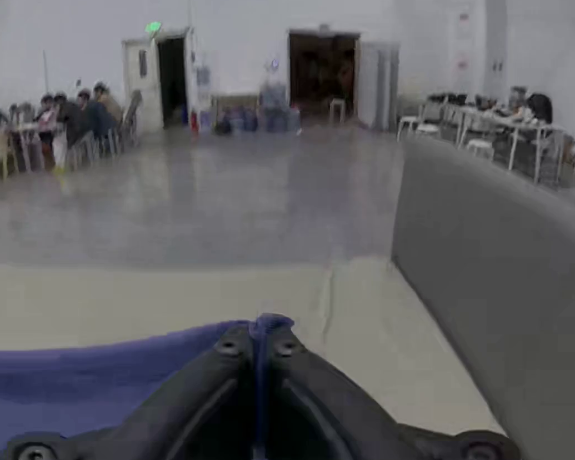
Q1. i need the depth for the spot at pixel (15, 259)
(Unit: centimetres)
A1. around 191.7 cm

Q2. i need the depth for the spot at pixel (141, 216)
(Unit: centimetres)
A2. around 272.1 cm

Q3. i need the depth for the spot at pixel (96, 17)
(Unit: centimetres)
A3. around 472.7 cm

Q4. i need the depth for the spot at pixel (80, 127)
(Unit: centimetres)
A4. around 371.0 cm

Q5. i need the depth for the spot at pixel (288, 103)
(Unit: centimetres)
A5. around 617.8 cm

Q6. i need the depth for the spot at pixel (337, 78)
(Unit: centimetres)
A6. around 680.0 cm

